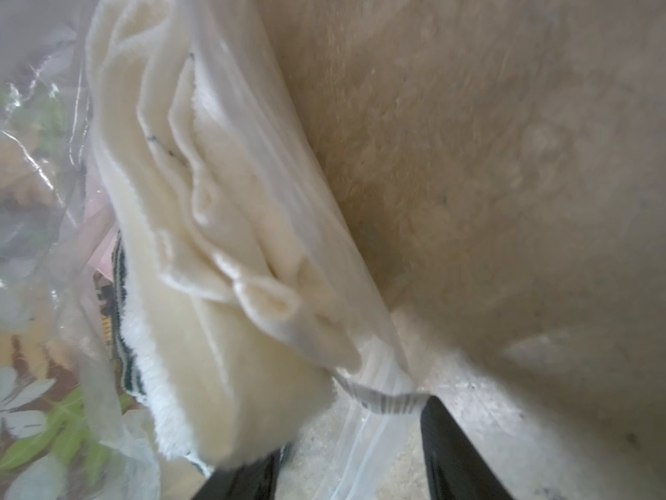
### Depth to pixel (640, 295), please. Measure in cm. Answer in JSON.
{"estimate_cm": 6.9}

### How much extra distance from the camera does pixel (466, 117) have compared with pixel (234, 488), in cm? Answer in JSON.
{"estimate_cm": 2.9}

### Camera-to-pixel (123, 77) range, in cm? Answer in JSON.
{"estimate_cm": 8.6}

### How much is the distance from pixel (234, 488) to pixel (640, 295), in cm? Answer in JSON.
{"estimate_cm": 10.6}

### Is distance camera to pixel (571, 278) smaller than 13 centimetres? Answer in JSON.
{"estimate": true}

### Measure the straight-line distance from pixel (466, 117) to pixel (571, 278). Measure in cm. Answer in JSON.
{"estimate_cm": 5.5}

### What's the depth of pixel (102, 140) in this frame, in cm? Answer in JSON.
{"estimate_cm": 8.0}

